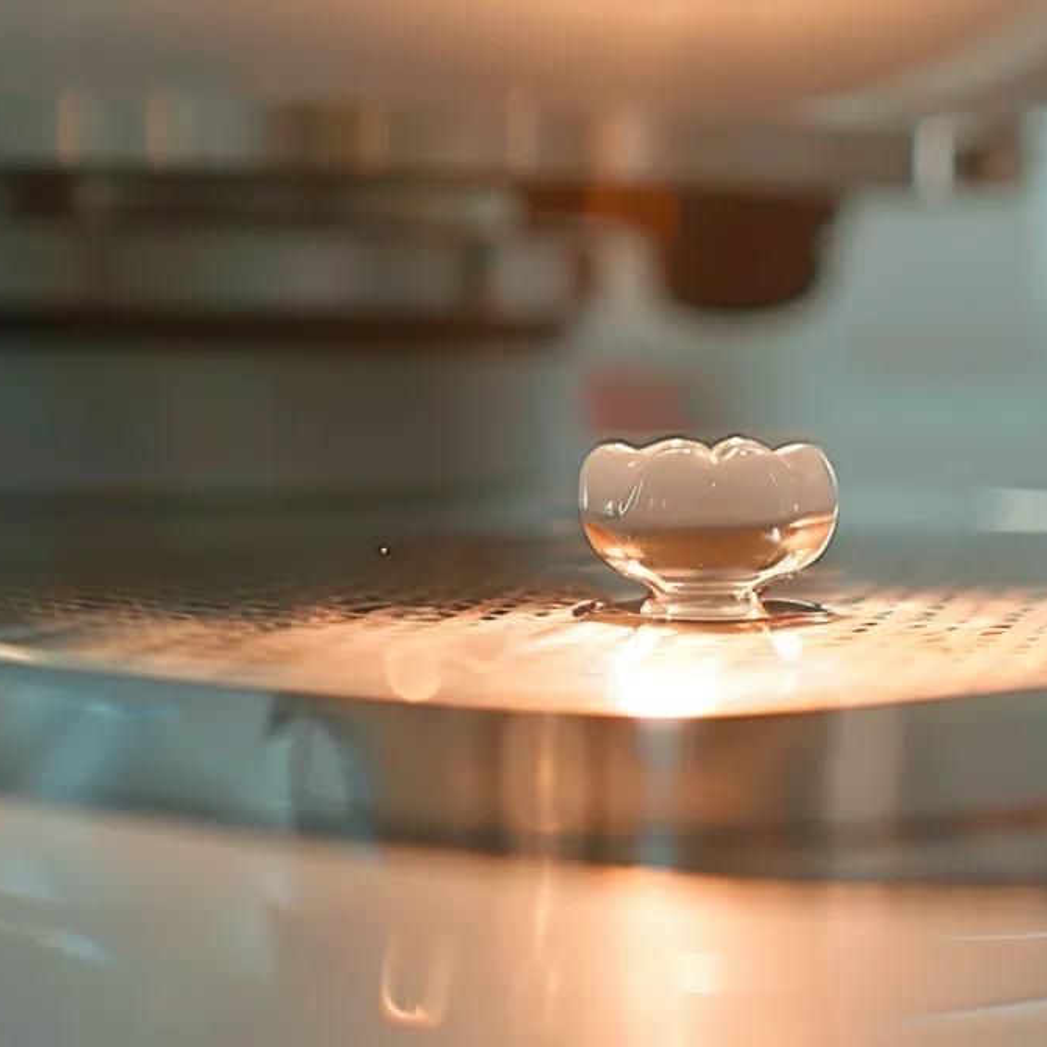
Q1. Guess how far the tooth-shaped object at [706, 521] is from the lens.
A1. 17.0cm

